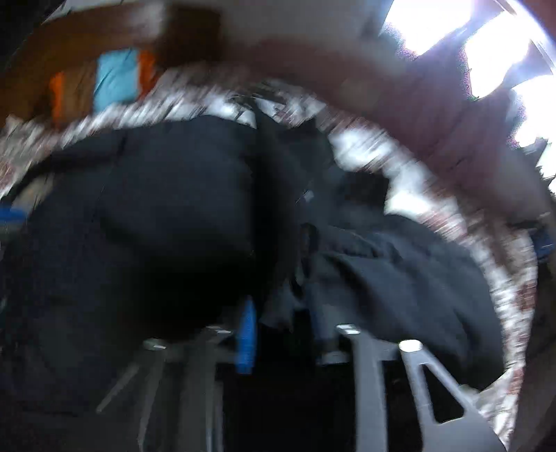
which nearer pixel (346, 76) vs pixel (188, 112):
pixel (188, 112)
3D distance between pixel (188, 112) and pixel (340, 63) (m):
0.803
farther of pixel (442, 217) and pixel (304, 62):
pixel (304, 62)
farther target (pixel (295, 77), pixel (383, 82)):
pixel (295, 77)
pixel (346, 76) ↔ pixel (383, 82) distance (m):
0.192
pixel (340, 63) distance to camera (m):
0.787
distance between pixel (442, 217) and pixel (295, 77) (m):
1.005
